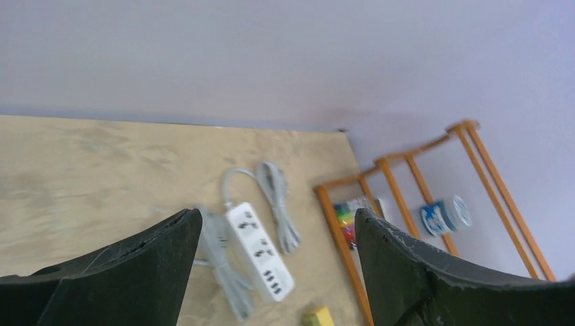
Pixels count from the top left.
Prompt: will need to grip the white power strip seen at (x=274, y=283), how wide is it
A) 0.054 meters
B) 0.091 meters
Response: A)

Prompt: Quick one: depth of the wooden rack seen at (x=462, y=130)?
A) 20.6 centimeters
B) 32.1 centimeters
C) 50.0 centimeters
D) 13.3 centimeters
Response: C)

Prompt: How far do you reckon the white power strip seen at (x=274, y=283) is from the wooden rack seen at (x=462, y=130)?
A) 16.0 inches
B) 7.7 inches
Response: A)

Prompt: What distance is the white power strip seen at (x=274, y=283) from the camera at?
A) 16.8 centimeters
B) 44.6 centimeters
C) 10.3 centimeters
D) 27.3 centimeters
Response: B)

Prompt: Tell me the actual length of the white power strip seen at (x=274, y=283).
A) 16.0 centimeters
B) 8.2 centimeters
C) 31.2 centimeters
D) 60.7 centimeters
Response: A)

